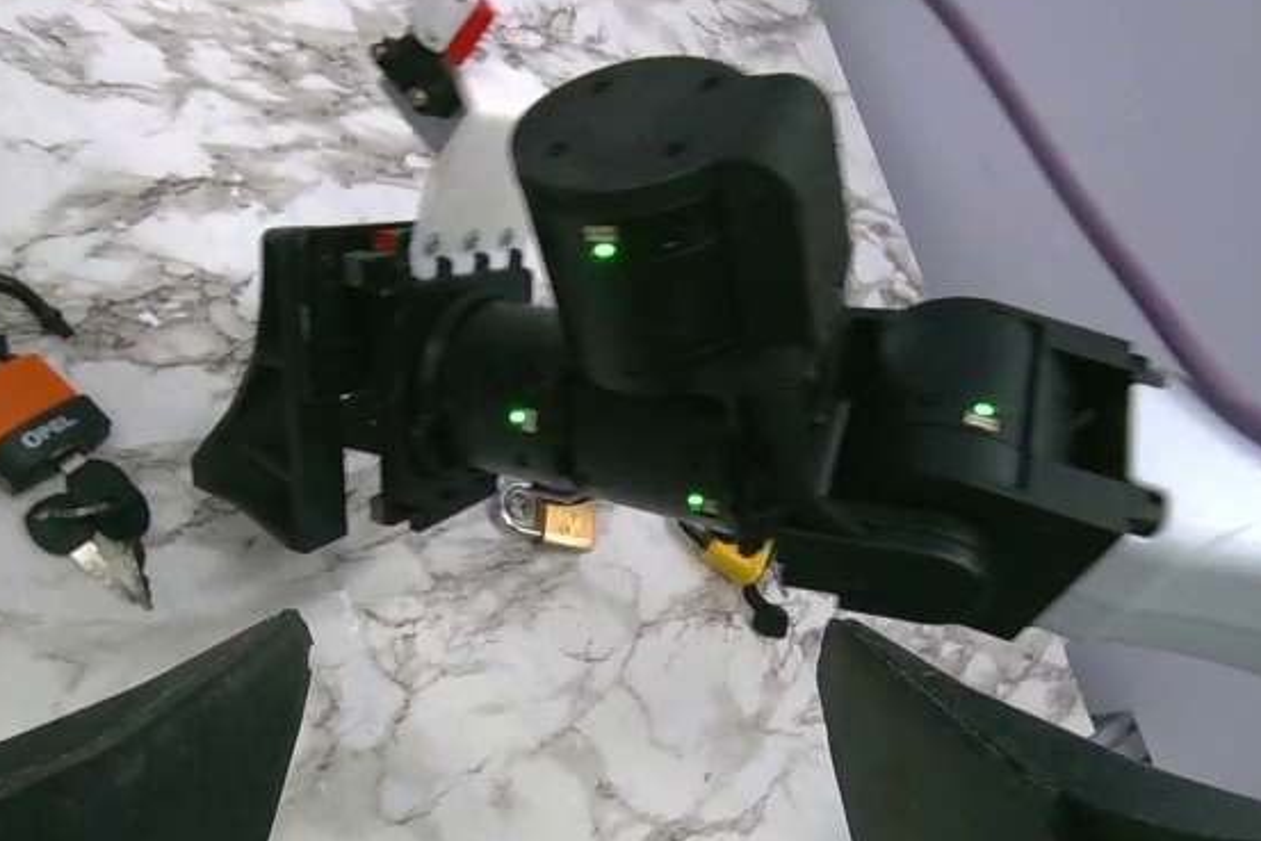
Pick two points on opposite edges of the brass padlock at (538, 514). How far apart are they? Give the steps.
Physical size ≈ 5.6 cm
Endpoints: (498, 503), (595, 530)
Apparent size = √((595 - 498)² + (530 - 503)²) = 101 px
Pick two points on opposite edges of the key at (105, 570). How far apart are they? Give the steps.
Physical size ≈ 5.8 cm
Endpoints: (35, 503), (144, 607)
Apparent size = √((144 - 35)² + (607 - 503)²) = 151 px
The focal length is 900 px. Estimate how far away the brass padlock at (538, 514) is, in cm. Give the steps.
Distance from the camera = focal length × physical size / apparent size = 900 × 5.6 / 101 = 49.9 cm
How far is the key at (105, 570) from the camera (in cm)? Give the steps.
Distance from the camera = focal length × physical size / apparent size = 900 × 5.8 / 151 = 34.6 cm
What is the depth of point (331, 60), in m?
0.500
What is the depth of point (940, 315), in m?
0.239
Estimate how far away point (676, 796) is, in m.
0.491
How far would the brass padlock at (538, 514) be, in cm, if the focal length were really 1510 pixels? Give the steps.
Distance from the camera = focal length × physical size / apparent size = 1510 × 5.6 / 101 = 83.7 cm
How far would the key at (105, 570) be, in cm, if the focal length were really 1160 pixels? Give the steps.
Distance from the camera = focal length × physical size / apparent size = 1160 × 5.8 / 151 = 44.6 cm
